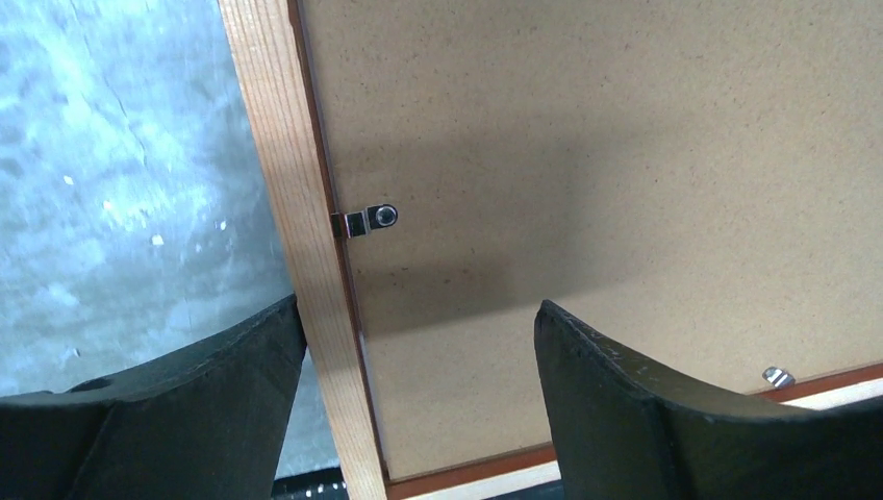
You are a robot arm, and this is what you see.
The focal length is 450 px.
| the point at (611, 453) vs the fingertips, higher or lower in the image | lower |
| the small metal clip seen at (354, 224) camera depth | 14 centimeters |
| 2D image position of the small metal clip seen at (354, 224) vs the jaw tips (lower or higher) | higher |
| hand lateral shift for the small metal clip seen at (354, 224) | 2 centimeters to the left |
